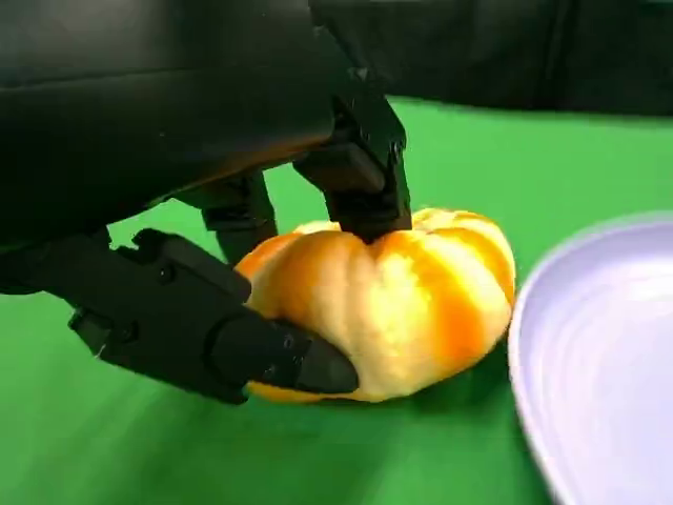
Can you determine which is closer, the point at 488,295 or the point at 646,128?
the point at 488,295

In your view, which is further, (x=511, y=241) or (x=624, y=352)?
(x=511, y=241)

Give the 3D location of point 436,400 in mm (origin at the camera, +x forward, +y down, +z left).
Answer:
(143, 51, -33)

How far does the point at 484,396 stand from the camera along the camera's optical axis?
0.143 meters

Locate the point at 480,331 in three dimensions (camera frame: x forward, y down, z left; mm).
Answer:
(126, 24, -42)

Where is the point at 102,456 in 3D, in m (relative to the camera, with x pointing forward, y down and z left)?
(0.136, 0.067, 0.080)

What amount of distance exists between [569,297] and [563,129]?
247 mm

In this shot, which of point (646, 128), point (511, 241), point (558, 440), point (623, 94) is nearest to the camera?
point (558, 440)

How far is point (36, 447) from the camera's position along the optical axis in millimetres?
141

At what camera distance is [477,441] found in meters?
0.130

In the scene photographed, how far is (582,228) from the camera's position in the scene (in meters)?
0.223

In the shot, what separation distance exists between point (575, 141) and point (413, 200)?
0.533ft

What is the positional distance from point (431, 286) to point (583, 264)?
0.256 ft

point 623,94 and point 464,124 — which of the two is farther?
point 623,94

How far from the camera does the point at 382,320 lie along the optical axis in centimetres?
12.2

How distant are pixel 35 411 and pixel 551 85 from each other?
0.659 meters

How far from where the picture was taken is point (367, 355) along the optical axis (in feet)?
0.403

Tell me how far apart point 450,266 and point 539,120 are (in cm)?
31.0

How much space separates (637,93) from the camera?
20.89 inches

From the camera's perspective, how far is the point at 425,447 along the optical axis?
0.129 m

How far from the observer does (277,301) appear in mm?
124

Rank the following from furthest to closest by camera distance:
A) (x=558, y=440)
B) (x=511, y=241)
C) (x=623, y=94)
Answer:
1. (x=623, y=94)
2. (x=511, y=241)
3. (x=558, y=440)

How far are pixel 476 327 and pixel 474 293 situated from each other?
11 millimetres
